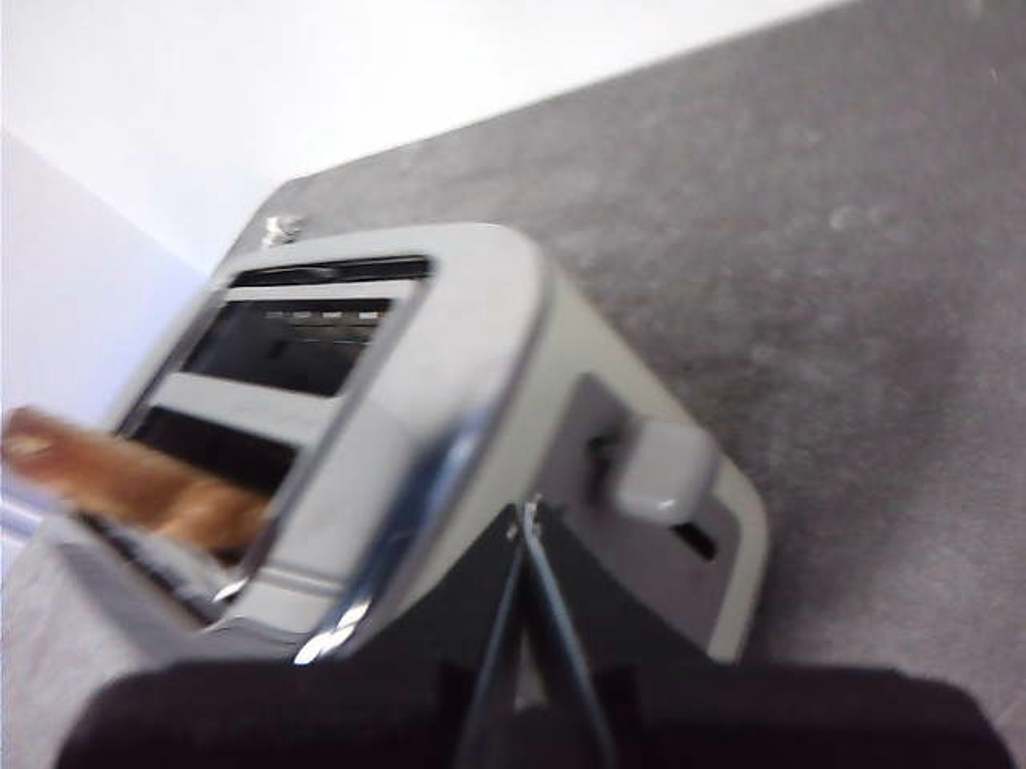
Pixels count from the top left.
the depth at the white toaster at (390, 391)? Roughly 7.7 inches.
